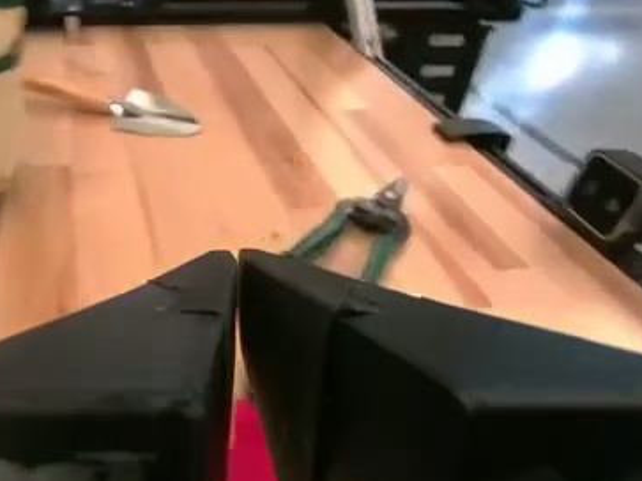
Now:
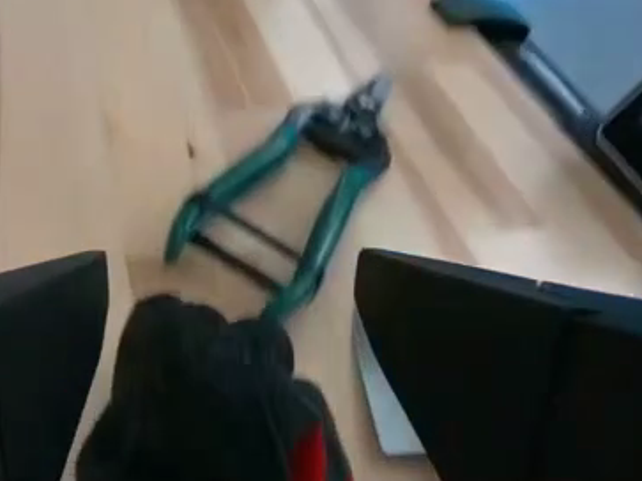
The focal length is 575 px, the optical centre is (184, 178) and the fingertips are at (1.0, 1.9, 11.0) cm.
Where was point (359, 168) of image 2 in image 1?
[391, 237]
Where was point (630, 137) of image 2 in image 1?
[583, 201]
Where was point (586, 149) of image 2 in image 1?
[560, 216]
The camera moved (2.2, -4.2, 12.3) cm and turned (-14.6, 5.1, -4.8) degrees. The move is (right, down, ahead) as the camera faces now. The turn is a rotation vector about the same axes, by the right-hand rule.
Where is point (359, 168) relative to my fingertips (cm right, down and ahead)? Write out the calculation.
Match in image 1: (391, 237)
Lens distortion: small
With the camera's turn undone = (391, 237) rotated by (14.6, -5.1, 4.8) degrees = (336, 105)
Disparity in y = 105 − 168 = -63 px
Pixels from centre = 105 − 178 = -73 px
Depth = (focal length × move down − pixels from centre × move ahead) / disparity = (575 × (-4.2) − (-73) × 12.3) / (-63) = (-2415 − (-897.9)) / (-63) = -1517.1 / (-63) = 24.1 cm
Right of the camera = (x − centre x) × depth / focal length = (359 − 184) × 24.1 / 575 = 7.3 cm
Down from the camera = (y − centre y) × depth / focal length = (168 − 178) × 24.1 / 575 = -0.4 cm
Offset = (right, down, depth) − fingertips = (7.3, -0.4, 24.1) − (1.0, 1.9, 11.0) = (6.3, -2.3, 13.1) cm
Between the fingers? no
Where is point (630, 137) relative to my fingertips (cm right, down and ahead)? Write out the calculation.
Match in image 1: (583, 201)
Lens distortion: small
With the camera's turn undone = (583, 201) rotated by (14.6, -5.1, 4.8) degrees = (519, 86)
Disparity in x = 519 − 630 = -111 px
Pixels from centre = 519 − 184 = 335 px
Depth = (focal length × move right − pixels from centre × move ahead) / disparity = (575 × 2.2 − 335 × 12.3) / (-111) = (1265 − 4120.5) / (-111) = -2855.5 / (-111) = 25.7 cm
Right of the camera ≈ 20.2 cm
Down from the camera ≈ -1.9 cm
Offset = (right, down, depth) − fingertips = (20.2, -1.9, 25.7) − (1.0, 1.9, 11.0) = (19.2, -3.8, 14.7) cm
Between the fingers? no
